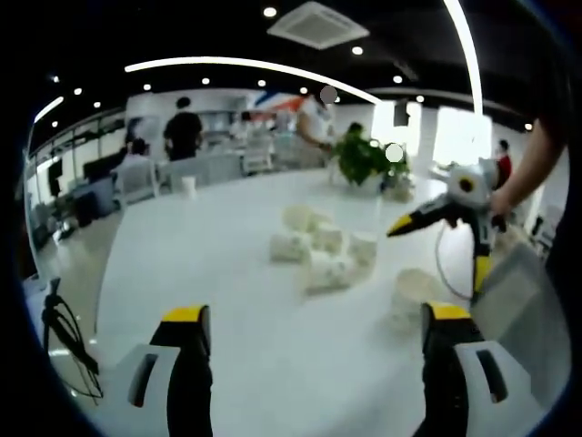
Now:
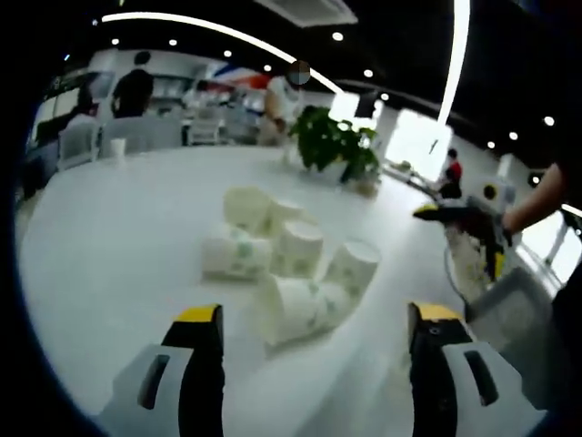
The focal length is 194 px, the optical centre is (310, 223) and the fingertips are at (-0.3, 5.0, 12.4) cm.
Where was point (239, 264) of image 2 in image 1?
[293, 248]
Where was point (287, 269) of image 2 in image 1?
[320, 249]
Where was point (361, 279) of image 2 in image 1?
[366, 253]
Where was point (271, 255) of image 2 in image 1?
[311, 242]
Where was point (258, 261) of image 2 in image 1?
[304, 246]
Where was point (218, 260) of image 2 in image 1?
[281, 247]
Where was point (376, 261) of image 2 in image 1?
[375, 241]
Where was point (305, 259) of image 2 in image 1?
[331, 242]
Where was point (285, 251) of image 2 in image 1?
[317, 238]
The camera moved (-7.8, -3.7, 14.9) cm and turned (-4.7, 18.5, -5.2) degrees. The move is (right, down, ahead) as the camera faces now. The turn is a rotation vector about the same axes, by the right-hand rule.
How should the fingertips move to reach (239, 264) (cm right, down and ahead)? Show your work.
Same point in image 1: (293, 248)
Lens distortion: too large to triangulate
Depth by eye: about 21.7 cm
Right of the camera: about -8.5 cm
Down from the camera: about 4.8 cm
Offset = (right, down, depth) - fingertips = (-8.5, 4.8, 21.7) - (-0.3, 5.0, 12.4) = (-8.2, -0.2, 9.3) cm
Between the fingers? no
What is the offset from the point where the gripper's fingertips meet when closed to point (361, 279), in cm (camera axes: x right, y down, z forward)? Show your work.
Same point in image 1: (366, 253)
Lens distortion: small
Without the rotation = (366, 253) rotated by (4.7, -18.5, 5.2) degrees = (300, 238)
Parallax in x = 300 - 361 = -61 px
Pixels from centre = 300 - 310 = -10 px
Depth = (focal length * move right - pixels from centre * move ahead) / parallax = (194 * (-7.8) - (-10) * 14.9) / (-61) = (-1513.2 - (-149)) / (-61) = -1364.2 / (-61) = 22.4 cm
Right of the camera: about 6.1 cm
Down from the camera: about 6.8 cm
Offset = (right, down, depth) - fingertips = (6.1, 6.8, 22.4) - (-0.3, 5.0, 12.4) = (6.4, 1.8, 10.0) cm
Between the fingers? no
